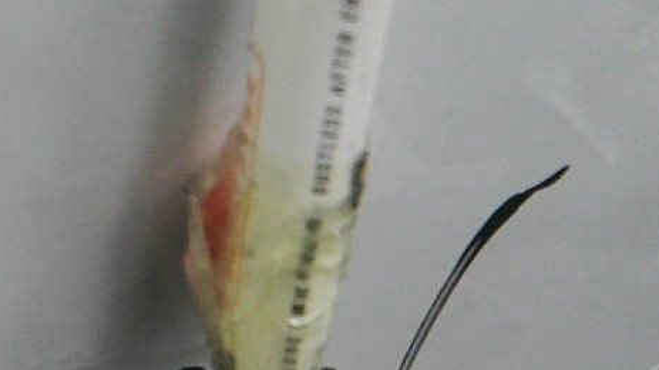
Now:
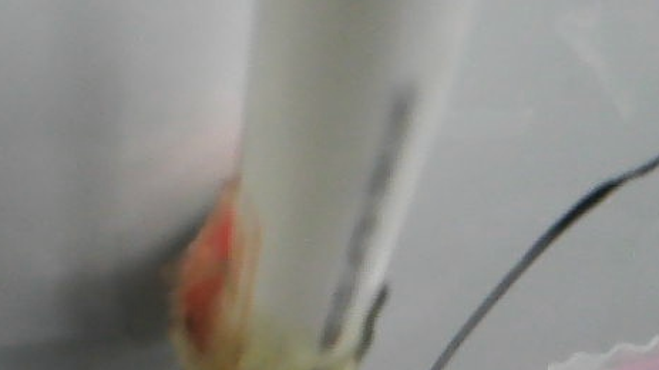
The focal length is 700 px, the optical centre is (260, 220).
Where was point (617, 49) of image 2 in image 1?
[487, 75]
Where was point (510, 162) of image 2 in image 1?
[417, 180]
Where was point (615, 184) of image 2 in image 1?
[524, 196]
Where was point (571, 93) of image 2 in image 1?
[456, 115]
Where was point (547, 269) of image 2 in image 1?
[483, 280]
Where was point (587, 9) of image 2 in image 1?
[448, 44]
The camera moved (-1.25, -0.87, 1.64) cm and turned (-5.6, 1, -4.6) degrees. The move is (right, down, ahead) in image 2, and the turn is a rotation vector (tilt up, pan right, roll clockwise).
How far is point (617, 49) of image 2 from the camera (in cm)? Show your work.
Same point in image 1: (487, 75)
Lens distortion: small
Corrected for the turn = (487, 75) rotated by (5.6, -1, 4.6) degrees = (493, 22)
Parallax in x = 493 - 617 = -124 px
Pixels from centre = 493 - 260 = 233 px
Depth = (focal length * move right - pixels from centre * move ahead) / parallax = (700 * (-1.25) - 233 * 1.64) / (-124) = (-875 - 382.12) / (-124) = -1257.12 / (-124) = 10.1 cm
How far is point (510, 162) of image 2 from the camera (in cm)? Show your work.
Same point in image 1: (417, 180)
Lens distortion: small
Corrected for the turn = (417, 180) rotated by (5.6, -1, 4.6) degrees = (411, 123)
Parallax in x = 411 - 510 = -99 px
Pixels from centre = 411 - 260 = 151 px
Depth = (focal length * move right - pixels from centre * move ahead) / parallax = (700 * (-1.25) - 151 * 1.64) / (-99) = (-875 - 247.64) / (-99) = -1122.64 / (-99) = 11.3 cm
